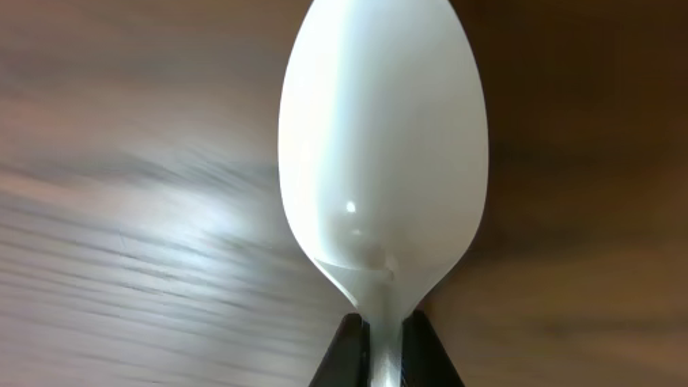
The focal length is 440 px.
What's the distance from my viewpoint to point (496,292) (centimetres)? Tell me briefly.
In camera coordinates, point (496,292) has a depth of 10.6 centimeters.
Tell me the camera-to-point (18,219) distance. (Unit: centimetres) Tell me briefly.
Looking through the camera, point (18,219) is about 11.6 centimeters away.
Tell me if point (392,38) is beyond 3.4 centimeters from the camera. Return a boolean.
True
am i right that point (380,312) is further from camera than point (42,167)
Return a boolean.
False
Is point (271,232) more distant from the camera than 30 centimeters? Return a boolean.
False
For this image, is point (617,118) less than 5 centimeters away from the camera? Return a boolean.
False
